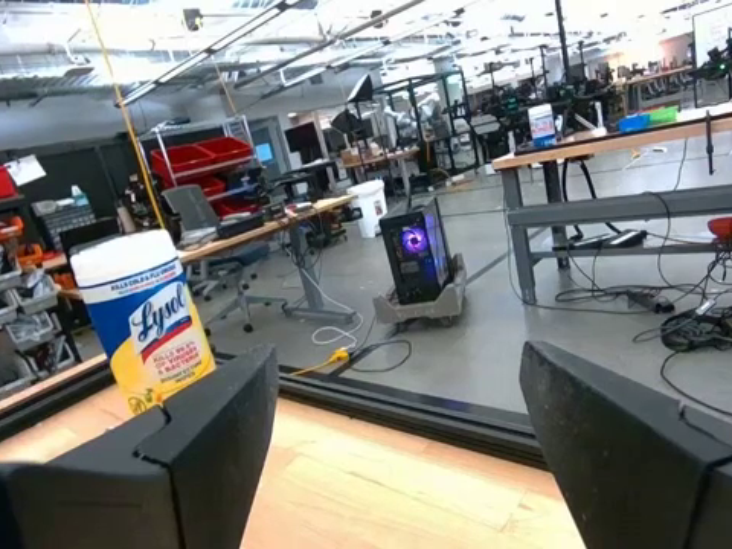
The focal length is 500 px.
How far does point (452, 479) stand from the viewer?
0.360 m

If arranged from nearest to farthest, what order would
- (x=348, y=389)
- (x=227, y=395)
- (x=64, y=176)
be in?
(x=227, y=395) → (x=348, y=389) → (x=64, y=176)

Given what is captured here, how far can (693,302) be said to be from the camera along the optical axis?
2288 mm

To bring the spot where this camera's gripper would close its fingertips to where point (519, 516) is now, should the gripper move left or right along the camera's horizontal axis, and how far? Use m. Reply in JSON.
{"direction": "right", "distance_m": 0.089}

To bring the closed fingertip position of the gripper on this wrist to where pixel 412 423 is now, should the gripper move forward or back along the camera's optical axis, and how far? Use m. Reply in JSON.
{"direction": "forward", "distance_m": 0.317}

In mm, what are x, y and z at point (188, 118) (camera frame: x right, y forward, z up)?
(-1799, 4954, 1579)

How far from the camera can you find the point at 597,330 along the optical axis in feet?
7.427

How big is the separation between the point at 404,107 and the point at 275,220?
275.4 centimetres

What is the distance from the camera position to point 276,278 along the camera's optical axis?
4321 mm

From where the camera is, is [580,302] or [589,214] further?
[580,302]

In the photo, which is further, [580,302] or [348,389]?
[580,302]

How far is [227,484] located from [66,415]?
704mm

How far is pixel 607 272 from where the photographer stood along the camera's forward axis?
9.250 feet

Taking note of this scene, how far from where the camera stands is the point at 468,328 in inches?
102.09

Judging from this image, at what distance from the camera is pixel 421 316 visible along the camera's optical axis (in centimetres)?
268.1

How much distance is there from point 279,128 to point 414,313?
3.194 m

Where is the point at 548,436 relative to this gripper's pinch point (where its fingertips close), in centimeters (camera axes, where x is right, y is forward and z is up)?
(2.7, -1.5, -1.2)

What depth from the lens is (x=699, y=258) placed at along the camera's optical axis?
2.705 m

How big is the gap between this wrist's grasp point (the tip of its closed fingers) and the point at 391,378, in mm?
2199

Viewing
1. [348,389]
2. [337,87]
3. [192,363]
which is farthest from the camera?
[337,87]

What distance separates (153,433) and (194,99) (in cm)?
549.8

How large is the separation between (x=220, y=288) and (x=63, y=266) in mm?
1848

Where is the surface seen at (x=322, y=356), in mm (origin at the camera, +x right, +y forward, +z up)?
(-237, 2674, -441)

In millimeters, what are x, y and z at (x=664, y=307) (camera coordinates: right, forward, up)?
(1345, 2272, -149)

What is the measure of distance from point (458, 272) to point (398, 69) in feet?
9.795

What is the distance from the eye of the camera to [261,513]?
372mm

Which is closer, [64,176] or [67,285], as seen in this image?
[67,285]
